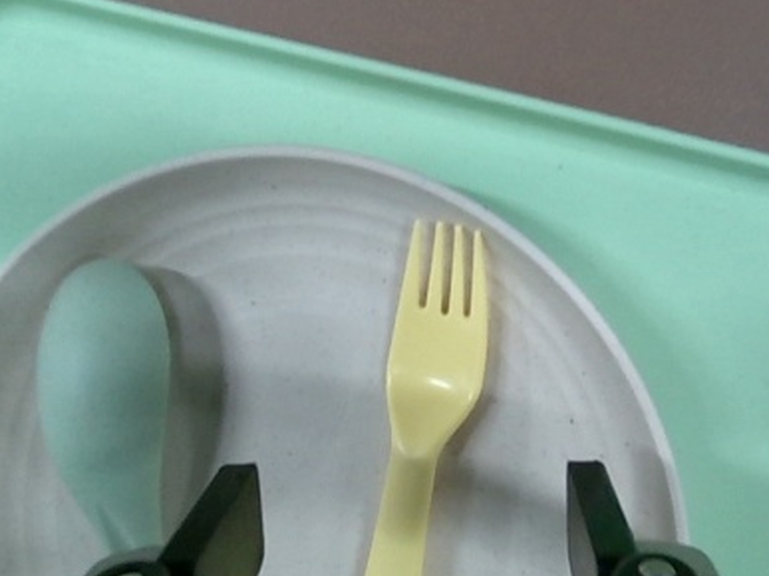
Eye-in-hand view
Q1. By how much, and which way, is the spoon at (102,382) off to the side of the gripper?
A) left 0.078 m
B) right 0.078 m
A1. A

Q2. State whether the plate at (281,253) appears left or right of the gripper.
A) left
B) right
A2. A

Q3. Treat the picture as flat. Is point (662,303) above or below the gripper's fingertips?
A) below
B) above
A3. B

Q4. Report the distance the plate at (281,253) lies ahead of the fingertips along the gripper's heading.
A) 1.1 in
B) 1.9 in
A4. B

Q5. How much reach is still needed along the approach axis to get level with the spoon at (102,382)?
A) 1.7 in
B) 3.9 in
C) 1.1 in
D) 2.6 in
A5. C

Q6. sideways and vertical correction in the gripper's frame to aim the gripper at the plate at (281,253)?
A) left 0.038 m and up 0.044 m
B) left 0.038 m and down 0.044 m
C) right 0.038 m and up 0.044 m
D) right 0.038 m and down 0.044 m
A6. A

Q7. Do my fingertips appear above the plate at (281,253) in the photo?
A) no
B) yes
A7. A

